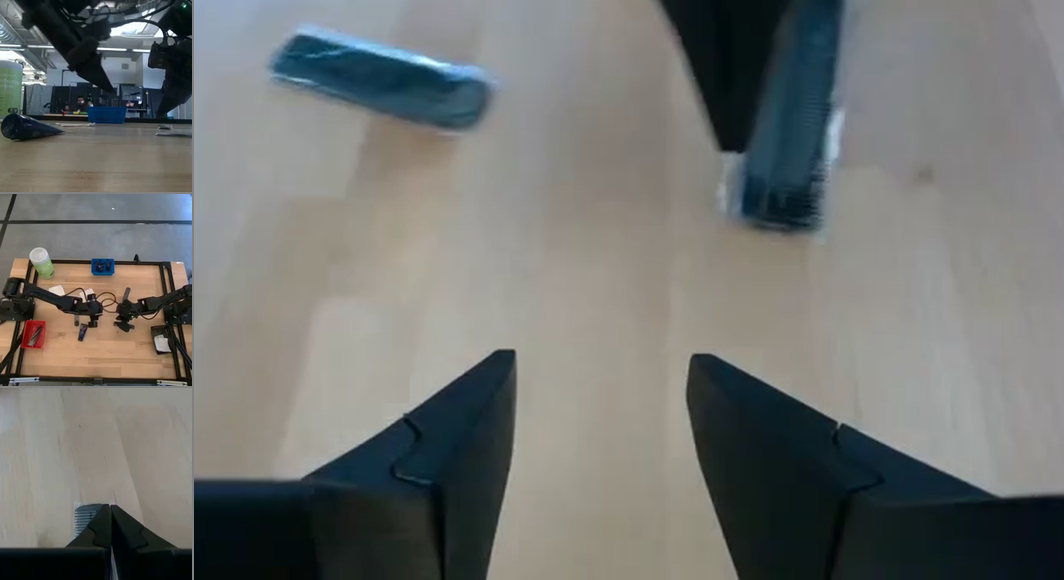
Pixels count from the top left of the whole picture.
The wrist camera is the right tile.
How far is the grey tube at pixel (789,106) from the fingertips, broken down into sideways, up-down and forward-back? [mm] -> 84 right, 46 up, 132 forward
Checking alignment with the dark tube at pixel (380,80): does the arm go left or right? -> left
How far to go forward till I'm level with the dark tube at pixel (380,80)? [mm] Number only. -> 185
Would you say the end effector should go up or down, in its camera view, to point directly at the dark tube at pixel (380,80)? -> up
